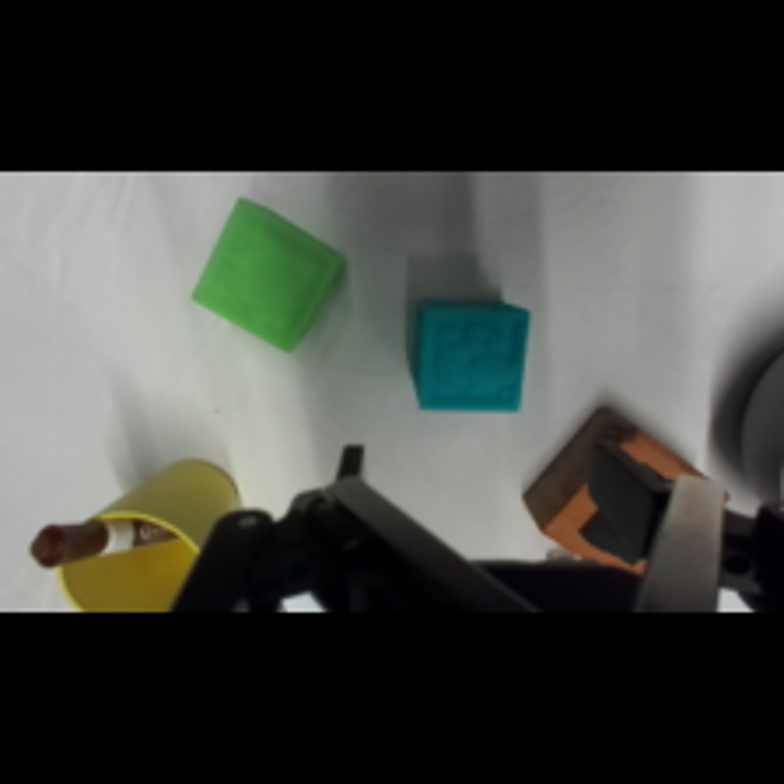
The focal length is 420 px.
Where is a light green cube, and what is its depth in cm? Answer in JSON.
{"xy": [271, 278], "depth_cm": 21.0}
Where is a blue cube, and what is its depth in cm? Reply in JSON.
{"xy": [470, 358], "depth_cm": 22.6}
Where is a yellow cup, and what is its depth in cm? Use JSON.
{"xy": [187, 498], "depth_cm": 24.4}
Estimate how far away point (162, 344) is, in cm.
27.0
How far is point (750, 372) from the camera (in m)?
0.282
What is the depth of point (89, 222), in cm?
24.9
